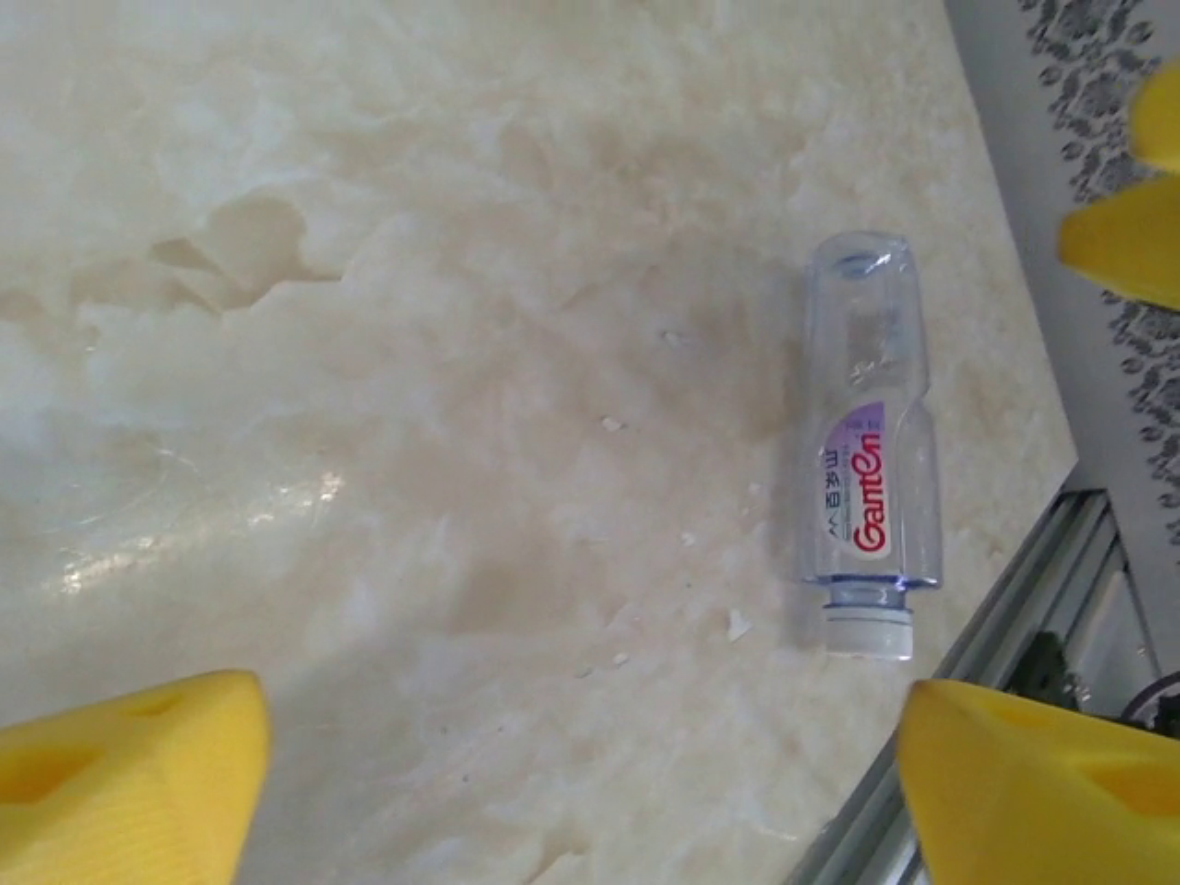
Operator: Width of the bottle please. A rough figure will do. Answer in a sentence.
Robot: A grasp on the bottle requires a jaw opening of about 2 inches.
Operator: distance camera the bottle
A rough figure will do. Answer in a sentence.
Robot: The depth of the bottle is 11 inches.
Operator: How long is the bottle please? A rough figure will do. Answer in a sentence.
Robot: Tip to tip, the bottle measures about 7 inches.
